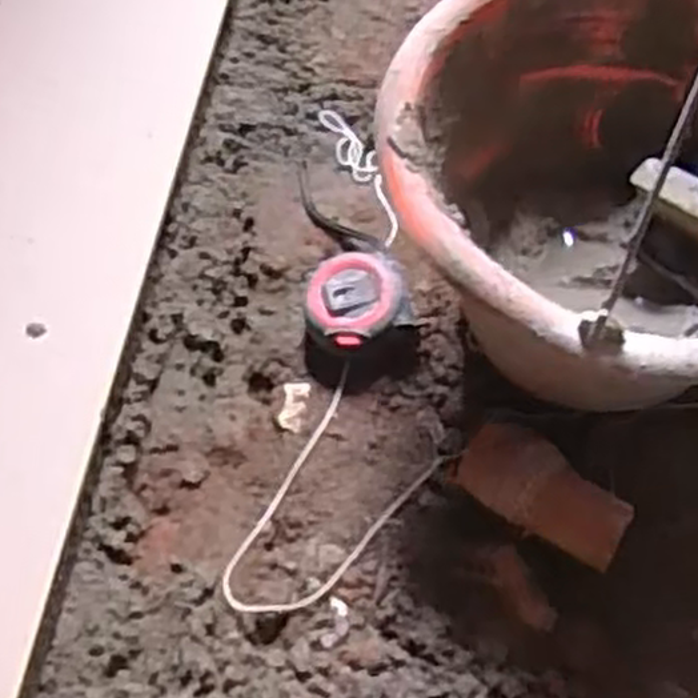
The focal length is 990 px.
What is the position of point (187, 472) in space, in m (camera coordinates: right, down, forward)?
(-0.086, 0.065, 0.556)

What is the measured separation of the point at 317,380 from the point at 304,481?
0.063m

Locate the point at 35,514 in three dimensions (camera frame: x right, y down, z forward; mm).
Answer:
(-153, 80, 517)

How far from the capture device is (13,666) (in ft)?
1.572

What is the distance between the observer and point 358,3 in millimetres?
724

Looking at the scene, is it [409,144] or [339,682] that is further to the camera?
[339,682]

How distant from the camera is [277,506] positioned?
553 millimetres

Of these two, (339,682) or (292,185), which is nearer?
(339,682)

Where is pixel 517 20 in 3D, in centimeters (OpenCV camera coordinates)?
(9.0, -17.6, 51.2)

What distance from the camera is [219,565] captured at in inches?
21.02

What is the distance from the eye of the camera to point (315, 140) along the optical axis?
25.93 inches

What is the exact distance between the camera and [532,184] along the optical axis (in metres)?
0.601

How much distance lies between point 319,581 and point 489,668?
0.317ft

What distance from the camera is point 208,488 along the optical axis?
0.554 meters

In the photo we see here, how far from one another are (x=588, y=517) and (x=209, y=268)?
0.265 m

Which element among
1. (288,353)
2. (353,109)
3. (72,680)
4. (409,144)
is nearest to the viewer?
(409,144)

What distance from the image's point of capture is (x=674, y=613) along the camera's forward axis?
1.680ft

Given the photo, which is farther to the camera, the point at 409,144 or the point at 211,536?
the point at 211,536

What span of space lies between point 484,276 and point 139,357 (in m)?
0.239

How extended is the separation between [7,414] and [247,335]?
138mm

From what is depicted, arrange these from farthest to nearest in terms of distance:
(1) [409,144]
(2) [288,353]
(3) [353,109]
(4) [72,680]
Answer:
(3) [353,109] → (2) [288,353] → (4) [72,680] → (1) [409,144]

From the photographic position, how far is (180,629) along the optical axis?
1.685 feet

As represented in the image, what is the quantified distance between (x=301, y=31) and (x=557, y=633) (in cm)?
44.5
